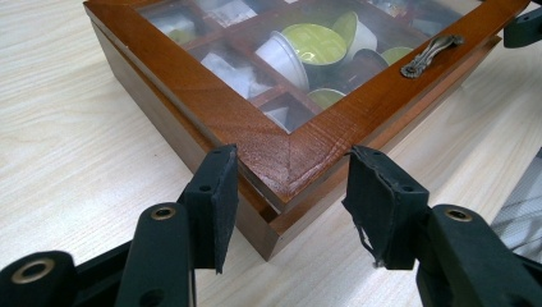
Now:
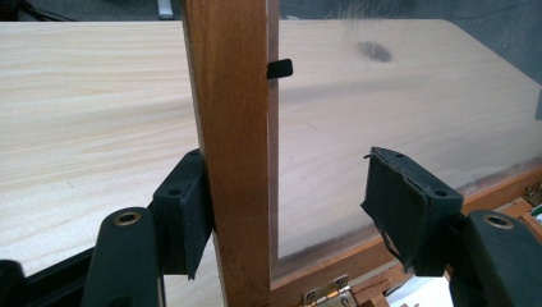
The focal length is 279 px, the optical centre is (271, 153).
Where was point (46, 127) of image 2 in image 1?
out of view
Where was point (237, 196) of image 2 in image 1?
moved
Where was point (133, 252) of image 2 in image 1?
on the gripper
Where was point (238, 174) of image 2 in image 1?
moved
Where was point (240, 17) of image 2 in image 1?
out of view
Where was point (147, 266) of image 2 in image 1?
on the gripper
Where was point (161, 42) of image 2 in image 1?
out of view
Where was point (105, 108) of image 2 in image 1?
out of view
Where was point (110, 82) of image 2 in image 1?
out of view
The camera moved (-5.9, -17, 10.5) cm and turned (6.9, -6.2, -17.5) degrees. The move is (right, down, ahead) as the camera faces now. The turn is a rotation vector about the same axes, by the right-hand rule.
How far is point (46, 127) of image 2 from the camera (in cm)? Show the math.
Same point in image 1: out of view, so can't triangulate
Estimated depth ≈ 20.3 cm
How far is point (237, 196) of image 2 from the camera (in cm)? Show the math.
Same point in image 1: it moved, so can't triangulate
Estimated depth ≈ 7.4 cm
